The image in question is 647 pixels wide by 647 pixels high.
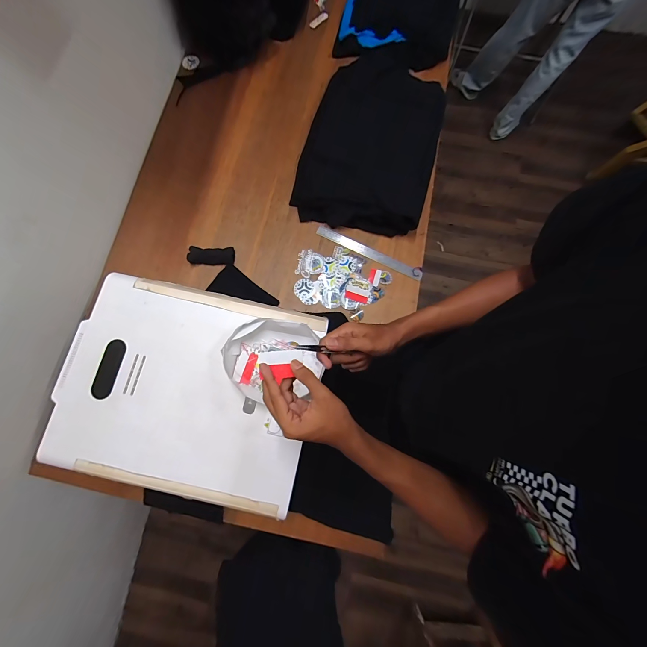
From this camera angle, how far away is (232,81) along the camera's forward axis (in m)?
0.952

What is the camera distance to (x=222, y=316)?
60.9 cm

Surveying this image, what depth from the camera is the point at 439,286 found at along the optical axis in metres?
1.637

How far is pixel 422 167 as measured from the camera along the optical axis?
1294 mm

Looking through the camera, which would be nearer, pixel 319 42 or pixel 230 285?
pixel 230 285

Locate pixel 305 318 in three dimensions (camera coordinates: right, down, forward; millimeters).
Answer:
(-39, -11, 616)

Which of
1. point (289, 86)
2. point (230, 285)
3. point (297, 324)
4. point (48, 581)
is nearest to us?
point (297, 324)

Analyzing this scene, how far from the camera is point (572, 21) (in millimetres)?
1403

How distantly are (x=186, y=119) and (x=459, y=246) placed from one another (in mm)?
1487

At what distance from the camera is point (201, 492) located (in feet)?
1.804

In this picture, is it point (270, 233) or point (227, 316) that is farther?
point (270, 233)

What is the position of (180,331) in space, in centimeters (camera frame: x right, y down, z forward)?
(-30.1, 1.8, 59.9)

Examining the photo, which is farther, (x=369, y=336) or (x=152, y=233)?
(x=152, y=233)

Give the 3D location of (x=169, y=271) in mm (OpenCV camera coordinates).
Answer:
(-461, -155, 847)

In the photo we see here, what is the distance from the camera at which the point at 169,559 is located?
139.2 centimetres

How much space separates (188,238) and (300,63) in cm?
69.9

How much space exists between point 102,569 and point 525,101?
133.20 inches

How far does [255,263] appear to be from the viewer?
2.685 feet

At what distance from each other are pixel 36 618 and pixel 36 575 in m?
0.147

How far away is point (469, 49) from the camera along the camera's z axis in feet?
6.450

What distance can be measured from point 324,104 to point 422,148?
45.2cm

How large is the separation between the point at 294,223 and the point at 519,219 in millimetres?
1596

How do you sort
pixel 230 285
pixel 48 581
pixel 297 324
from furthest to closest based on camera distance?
pixel 48 581, pixel 230 285, pixel 297 324
